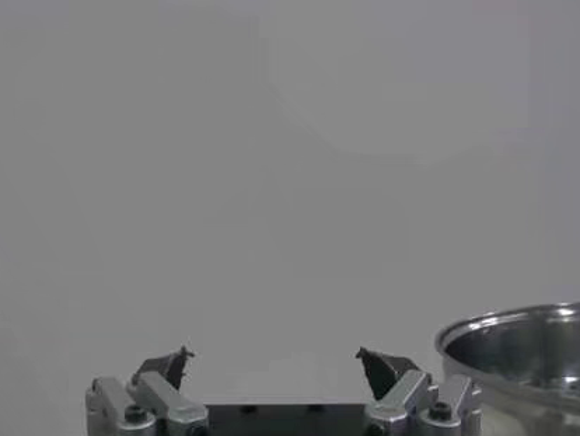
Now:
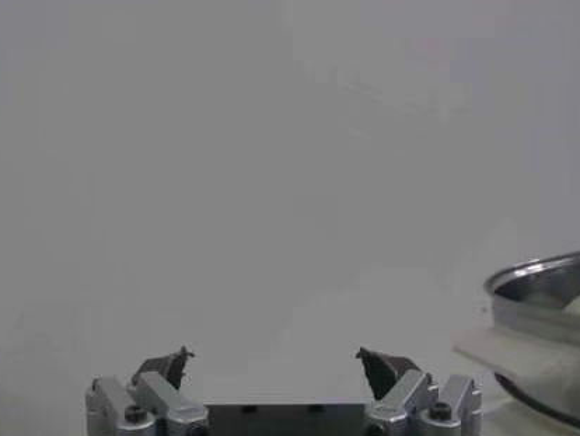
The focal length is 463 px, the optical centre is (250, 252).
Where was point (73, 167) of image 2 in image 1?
[44, 188]
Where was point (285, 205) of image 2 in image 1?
[255, 238]
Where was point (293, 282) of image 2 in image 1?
[260, 315]
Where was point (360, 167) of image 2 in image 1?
[332, 204]
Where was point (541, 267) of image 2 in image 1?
[496, 320]
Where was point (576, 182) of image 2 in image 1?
[544, 231]
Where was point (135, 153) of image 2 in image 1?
[107, 178]
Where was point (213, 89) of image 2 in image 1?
[189, 118]
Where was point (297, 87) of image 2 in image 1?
[273, 122]
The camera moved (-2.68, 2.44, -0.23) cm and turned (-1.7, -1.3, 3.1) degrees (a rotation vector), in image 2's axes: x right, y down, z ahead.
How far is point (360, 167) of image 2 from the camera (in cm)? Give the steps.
In image 1: (332, 204)
Lens distortion: small
Without the rotation = (332, 204) rotated by (1.7, 1.3, -3.1) degrees = (340, 185)
Disparity in x = 340 - 360 = -20 px
Pixels from centre = 340 - 250 = 90 px
Depth = (focal length * move right - pixels from centre * move ahead) / disparity = (463 * (-2.68) - 90 * (-0.23)) / (-20) = (-1240.84 - (-20.7)) / (-20) = -1220.14 / (-20) = 61.0 cm
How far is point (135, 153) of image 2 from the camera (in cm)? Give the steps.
In image 1: (107, 178)
Lens distortion: small
Without the rotation = (107, 178) rotated by (1.7, 1.3, -3.1) degrees = (114, 172)
Disparity in x = 114 - 135 = -21 px
Pixels from centre = 114 - 250 = -136 px
Depth = (focal length * move right - pixels from centre * move ahead) / disparity = (463 * (-2.68) - (-136) * (-0.23)) / (-21) = (-1240.84 - 31.28) / (-21) = -1272.12 / (-21) = 60.6 cm
